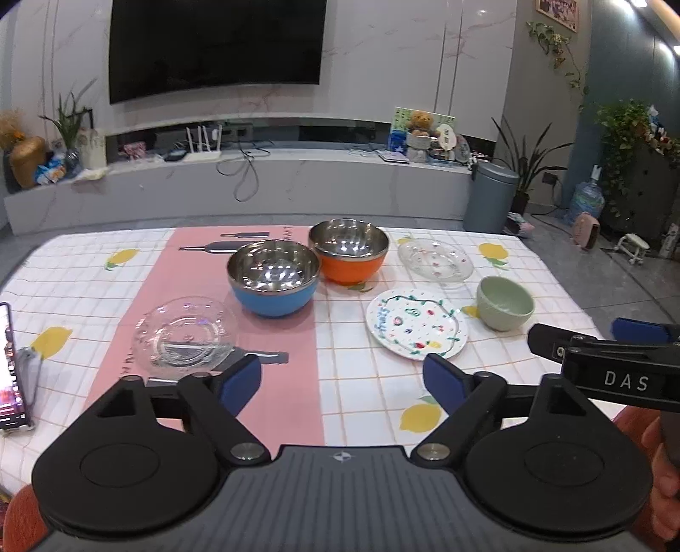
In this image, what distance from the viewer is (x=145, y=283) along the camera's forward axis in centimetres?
47.4

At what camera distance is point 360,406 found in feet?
1.10

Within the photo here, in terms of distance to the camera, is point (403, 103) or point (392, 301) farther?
point (403, 103)

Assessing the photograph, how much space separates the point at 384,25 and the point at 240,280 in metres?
1.71

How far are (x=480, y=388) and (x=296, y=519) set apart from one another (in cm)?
6.9

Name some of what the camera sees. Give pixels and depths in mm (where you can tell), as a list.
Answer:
- phone [9, 367]
- grey bin [489, 195]: 1527 mm
- lemon-print tablecloth [85, 280]: 461 mm
- blue steel bowl [274, 278]: 452 mm
- pink strip [276, 340]: 407 mm
- orange steel bowl [349, 249]

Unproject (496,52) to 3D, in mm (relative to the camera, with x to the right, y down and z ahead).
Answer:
(973, -1446, 1414)

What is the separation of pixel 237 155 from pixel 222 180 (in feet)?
0.53

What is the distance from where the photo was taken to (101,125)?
4.493 ft

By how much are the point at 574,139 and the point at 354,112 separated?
1.72 m

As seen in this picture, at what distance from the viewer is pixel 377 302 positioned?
1.568 feet

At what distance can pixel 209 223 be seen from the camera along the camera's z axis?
153.1cm

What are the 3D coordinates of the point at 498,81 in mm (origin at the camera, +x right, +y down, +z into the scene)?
(1004, -1284, 1536)

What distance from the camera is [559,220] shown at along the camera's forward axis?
6.939 ft

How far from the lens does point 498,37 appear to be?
1.35m

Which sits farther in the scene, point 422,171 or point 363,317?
point 422,171

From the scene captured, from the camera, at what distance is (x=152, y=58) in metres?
1.14

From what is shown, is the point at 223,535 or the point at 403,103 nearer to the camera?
the point at 223,535
